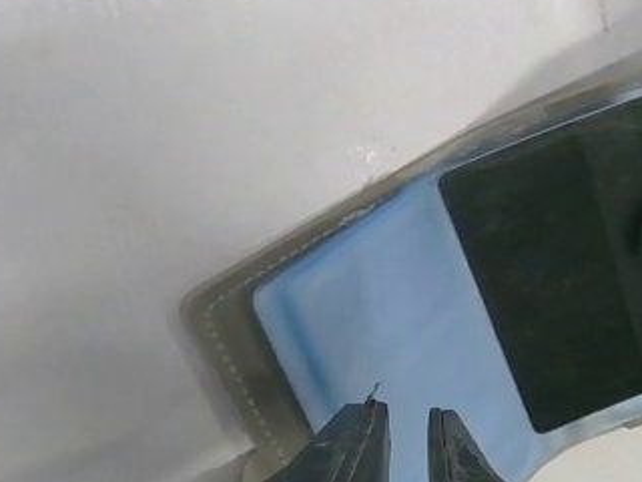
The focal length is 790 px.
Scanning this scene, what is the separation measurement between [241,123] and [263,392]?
57mm

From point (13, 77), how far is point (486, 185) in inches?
3.88

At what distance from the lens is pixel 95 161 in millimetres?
152

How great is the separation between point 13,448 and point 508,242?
115 millimetres

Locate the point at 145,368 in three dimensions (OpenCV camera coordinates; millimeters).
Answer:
(-35, 26, 163)

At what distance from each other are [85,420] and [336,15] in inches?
3.79

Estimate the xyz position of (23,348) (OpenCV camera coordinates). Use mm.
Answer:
(-54, 20, 151)

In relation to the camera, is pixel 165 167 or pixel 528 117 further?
pixel 528 117

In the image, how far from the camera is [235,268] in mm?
167

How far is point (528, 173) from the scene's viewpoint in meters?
0.182

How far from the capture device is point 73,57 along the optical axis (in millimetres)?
148

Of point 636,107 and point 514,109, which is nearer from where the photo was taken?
point 636,107

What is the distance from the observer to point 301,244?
0.173 metres

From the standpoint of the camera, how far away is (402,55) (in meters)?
0.179

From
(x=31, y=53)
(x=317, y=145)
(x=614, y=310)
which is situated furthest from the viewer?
(x=614, y=310)

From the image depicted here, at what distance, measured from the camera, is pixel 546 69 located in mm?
199

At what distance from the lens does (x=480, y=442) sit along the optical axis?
198mm

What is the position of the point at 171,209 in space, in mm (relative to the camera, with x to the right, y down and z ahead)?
(-29, -6, 160)

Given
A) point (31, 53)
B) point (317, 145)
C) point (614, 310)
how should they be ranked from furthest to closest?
point (614, 310) > point (317, 145) > point (31, 53)

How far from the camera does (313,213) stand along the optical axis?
17.5 centimetres

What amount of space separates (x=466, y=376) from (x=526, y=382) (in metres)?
0.021

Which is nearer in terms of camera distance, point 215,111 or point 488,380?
point 215,111

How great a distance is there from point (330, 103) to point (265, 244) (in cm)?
3.3
